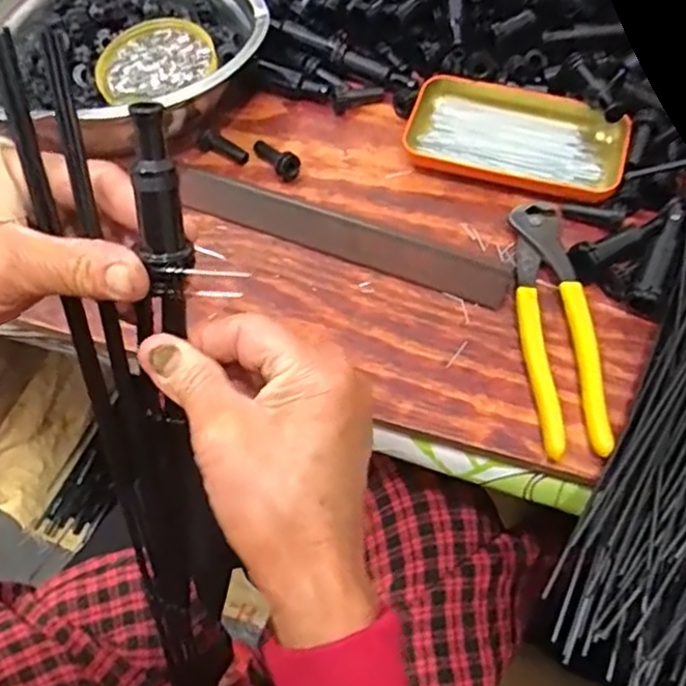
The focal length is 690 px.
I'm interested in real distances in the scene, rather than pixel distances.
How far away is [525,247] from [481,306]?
49 mm

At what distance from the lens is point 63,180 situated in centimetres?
28.8

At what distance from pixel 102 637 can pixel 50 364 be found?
79.6 cm

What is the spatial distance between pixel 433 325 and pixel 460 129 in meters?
0.17

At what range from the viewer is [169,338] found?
0.29m

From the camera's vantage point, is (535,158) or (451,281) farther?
(535,158)

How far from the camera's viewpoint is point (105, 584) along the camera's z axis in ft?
1.70

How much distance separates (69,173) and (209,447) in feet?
0.43

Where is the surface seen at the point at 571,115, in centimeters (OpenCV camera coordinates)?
(16.2, -16.1, 48.7)

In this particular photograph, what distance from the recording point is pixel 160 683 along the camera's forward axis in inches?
19.29

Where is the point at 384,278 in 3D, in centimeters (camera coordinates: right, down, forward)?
(2.7, -4.2, 44.1)

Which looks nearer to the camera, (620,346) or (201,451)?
(201,451)

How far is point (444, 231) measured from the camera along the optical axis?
0.46 m

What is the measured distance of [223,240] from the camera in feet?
1.51

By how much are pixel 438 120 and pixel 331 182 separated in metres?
0.09

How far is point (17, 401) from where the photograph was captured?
114.1 centimetres

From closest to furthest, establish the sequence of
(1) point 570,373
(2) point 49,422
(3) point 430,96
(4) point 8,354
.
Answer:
(1) point 570,373 → (3) point 430,96 → (4) point 8,354 → (2) point 49,422

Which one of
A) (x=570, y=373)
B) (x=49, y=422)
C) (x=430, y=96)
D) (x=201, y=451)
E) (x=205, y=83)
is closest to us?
(x=201, y=451)

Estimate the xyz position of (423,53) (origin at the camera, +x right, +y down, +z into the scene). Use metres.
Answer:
(0.060, -0.215, 0.510)

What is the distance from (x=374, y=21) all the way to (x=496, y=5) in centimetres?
9.4

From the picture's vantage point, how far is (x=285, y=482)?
25.0 centimetres

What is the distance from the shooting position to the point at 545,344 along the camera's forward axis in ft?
1.33

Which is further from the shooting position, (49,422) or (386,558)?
(49,422)
